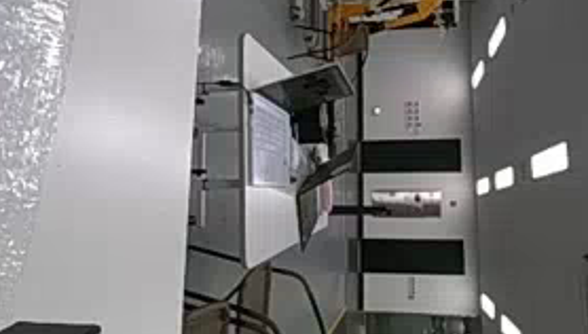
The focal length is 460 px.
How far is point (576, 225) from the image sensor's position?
13.290ft

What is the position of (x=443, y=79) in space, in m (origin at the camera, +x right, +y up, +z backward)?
(2.380, 1.401, -7.123)

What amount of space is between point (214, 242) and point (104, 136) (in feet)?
7.39

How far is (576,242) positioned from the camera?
4052 mm

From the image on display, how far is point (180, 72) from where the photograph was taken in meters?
0.59

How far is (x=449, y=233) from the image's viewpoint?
23.834 ft

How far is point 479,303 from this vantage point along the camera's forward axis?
7.29 m

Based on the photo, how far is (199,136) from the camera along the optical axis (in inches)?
91.59

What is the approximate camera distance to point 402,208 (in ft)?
23.98

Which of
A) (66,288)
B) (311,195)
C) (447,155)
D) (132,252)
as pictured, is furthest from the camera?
(447,155)

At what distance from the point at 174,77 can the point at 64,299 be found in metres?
0.29

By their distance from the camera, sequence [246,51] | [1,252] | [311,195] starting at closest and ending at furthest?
[1,252]
[246,51]
[311,195]

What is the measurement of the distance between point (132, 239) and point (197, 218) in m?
1.89

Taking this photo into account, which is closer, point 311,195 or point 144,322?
point 144,322

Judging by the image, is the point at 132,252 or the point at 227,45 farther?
the point at 227,45

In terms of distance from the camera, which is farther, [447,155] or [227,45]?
[447,155]

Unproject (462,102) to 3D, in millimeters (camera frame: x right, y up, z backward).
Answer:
(2681, 1028, -7110)

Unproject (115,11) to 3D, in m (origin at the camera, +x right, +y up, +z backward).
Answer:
(-0.176, 0.154, -0.459)

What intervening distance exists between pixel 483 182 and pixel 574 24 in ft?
10.80

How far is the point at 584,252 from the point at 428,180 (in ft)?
11.26

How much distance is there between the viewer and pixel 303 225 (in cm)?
170.9

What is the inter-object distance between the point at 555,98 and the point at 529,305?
2.48m

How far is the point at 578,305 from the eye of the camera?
400.5 cm
